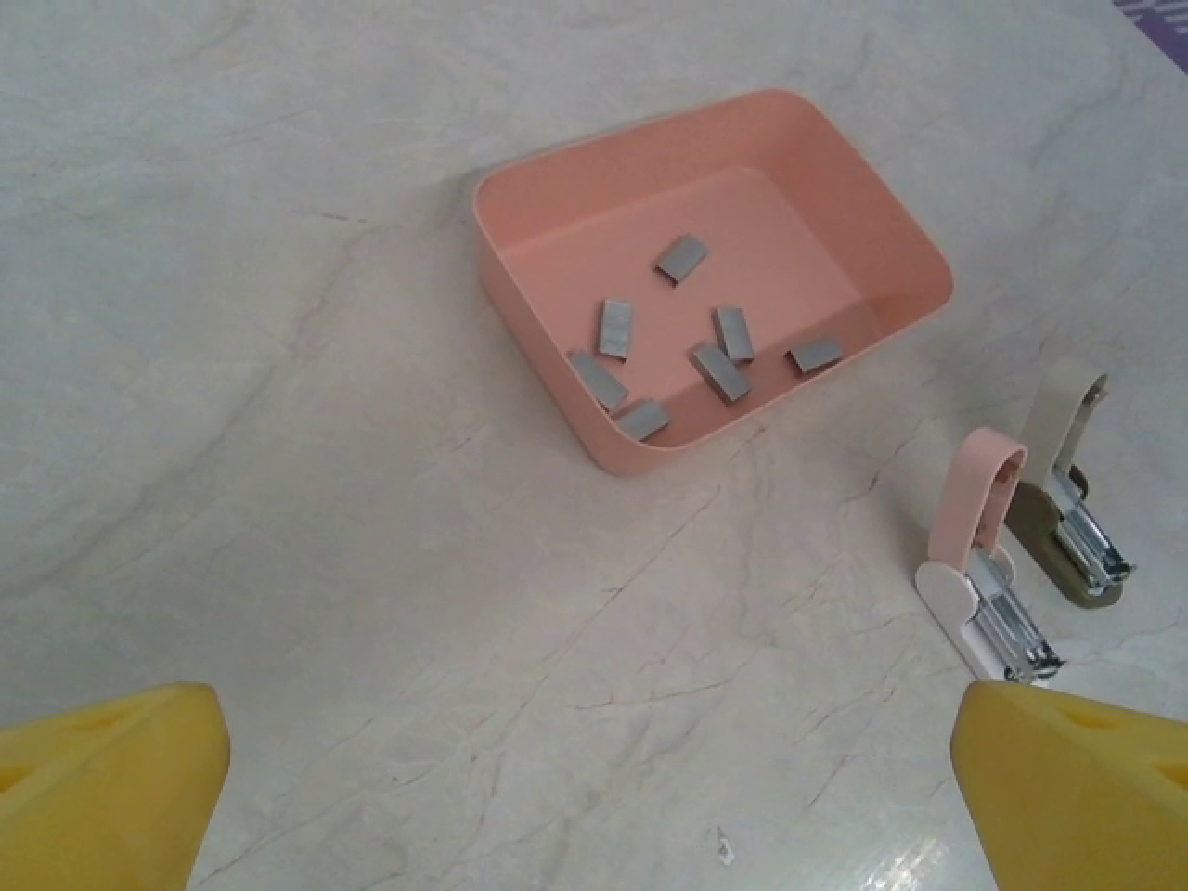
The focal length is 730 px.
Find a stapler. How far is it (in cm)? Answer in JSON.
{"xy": [1049, 518], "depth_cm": 30.3}
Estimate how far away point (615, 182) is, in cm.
32.3
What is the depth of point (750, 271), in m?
0.342
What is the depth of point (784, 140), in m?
0.352
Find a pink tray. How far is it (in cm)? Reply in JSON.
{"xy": [813, 245], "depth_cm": 35.8}
